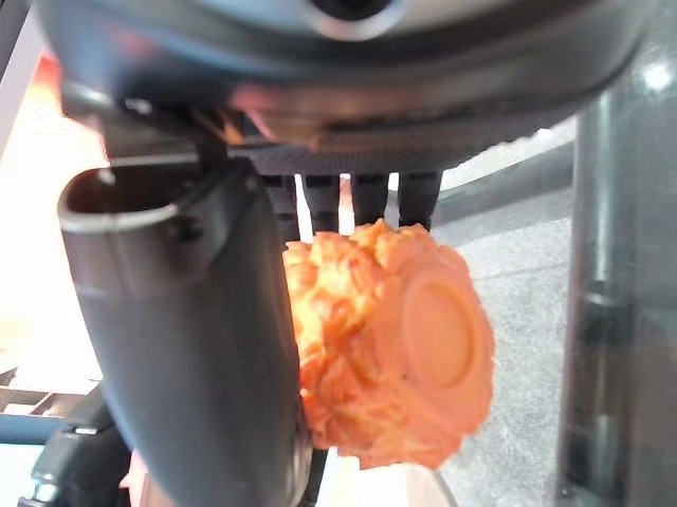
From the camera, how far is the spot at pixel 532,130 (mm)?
62
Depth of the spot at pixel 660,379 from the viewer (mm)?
135
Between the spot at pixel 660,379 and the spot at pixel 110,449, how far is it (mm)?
227
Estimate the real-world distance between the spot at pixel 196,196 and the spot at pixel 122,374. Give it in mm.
29
